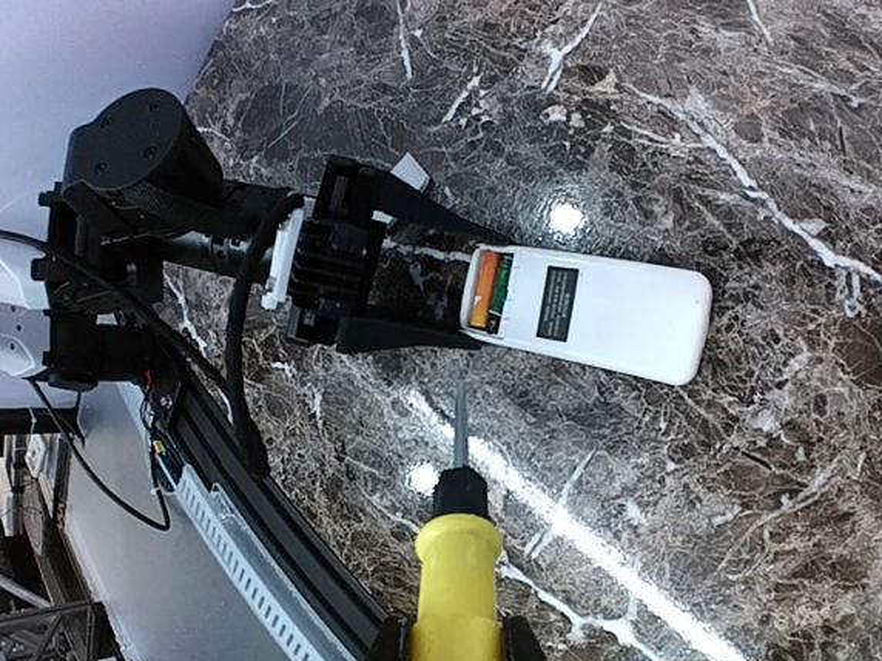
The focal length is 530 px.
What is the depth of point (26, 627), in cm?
223.8
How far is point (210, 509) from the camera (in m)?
0.452
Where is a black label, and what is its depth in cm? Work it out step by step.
Location: (558, 285)
Endpoints: (551, 339), (564, 268)
Apparent size = sqrt((564 - 551)^2 + (339 - 268)^2) = 72 px
Physical size ≈ 3.6 cm
Depth = focal length * physical size / apparent size = 530 * 3.6 / 72 = 26.5 cm
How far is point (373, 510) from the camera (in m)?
0.344
